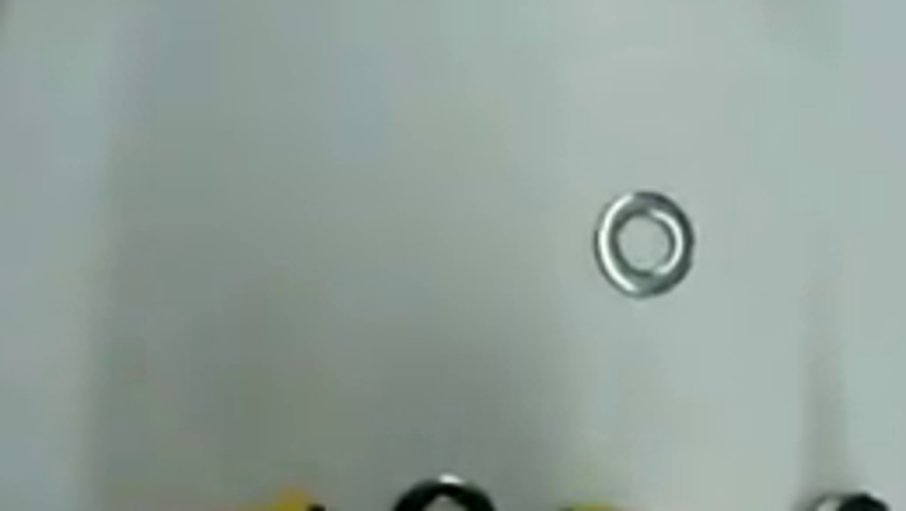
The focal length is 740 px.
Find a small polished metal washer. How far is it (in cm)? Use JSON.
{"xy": [634, 211], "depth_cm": 13.2}
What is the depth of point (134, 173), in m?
0.136
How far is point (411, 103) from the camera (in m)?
0.138
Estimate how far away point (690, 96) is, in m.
0.137
